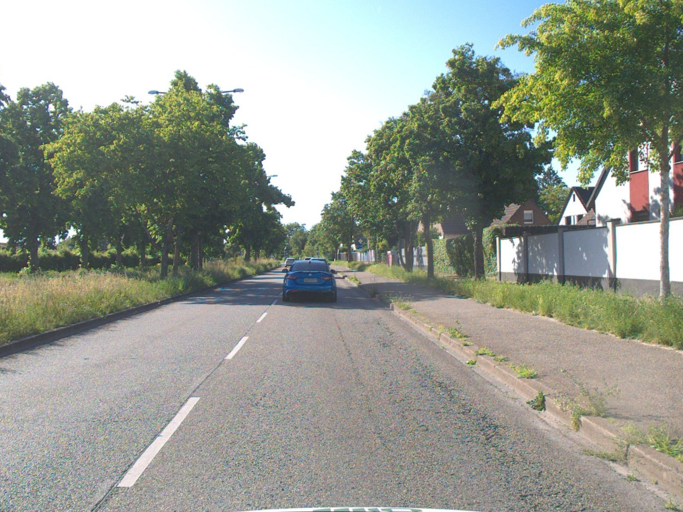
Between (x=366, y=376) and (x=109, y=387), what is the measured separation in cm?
329

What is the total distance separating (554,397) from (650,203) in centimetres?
2070

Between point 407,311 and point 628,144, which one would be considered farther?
point 407,311

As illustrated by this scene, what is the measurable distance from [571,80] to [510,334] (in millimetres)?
4354

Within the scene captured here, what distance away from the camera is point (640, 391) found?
7.32m

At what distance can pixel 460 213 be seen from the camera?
26003 mm

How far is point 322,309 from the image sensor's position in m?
21.4

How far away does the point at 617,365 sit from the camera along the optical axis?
8848 mm

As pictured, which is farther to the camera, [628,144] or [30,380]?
[628,144]

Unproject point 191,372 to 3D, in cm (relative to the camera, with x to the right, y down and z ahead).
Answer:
(-207, 153, 946)

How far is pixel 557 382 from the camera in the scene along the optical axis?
812 cm

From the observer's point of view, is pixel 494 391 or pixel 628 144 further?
pixel 628 144

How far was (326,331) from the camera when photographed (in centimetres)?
1503

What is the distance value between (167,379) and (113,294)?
35.1ft

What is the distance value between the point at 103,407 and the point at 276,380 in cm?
236

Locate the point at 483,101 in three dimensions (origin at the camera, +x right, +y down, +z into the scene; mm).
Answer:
(5329, -5546, 25984)

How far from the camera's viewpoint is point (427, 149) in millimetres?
26139

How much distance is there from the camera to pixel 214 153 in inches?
1203

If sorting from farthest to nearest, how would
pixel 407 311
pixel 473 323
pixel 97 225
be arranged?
pixel 97 225 > pixel 407 311 > pixel 473 323

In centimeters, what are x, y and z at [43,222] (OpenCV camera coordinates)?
(-2293, -245, 5266)

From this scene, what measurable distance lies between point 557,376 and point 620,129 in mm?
4530

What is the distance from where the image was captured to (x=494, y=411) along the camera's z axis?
7.31m

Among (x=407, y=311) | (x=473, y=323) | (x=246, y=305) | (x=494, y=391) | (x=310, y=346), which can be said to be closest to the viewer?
(x=494, y=391)
